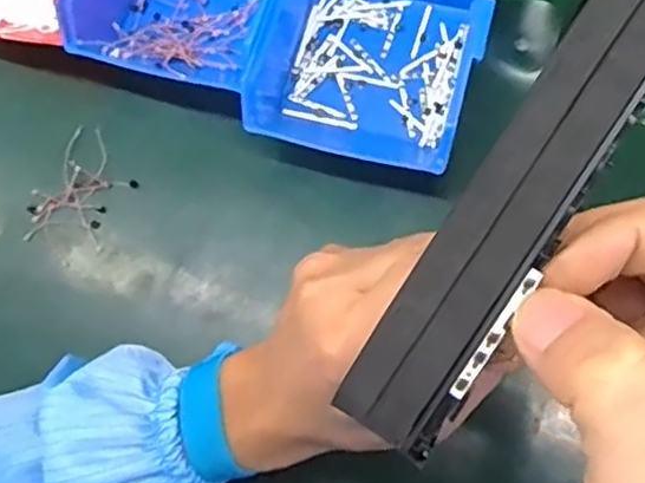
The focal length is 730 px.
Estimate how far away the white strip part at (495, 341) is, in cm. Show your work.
Edges: (538, 269), (454, 398)
Physical size ≈ 3.8 cm
Apparent size = √((538 − 454)² + (398 − 269)²) = 154 px
Depth = focal length × physical size ÷ apparent size = 730 × 3.8 ÷ 154 = 18.0 cm
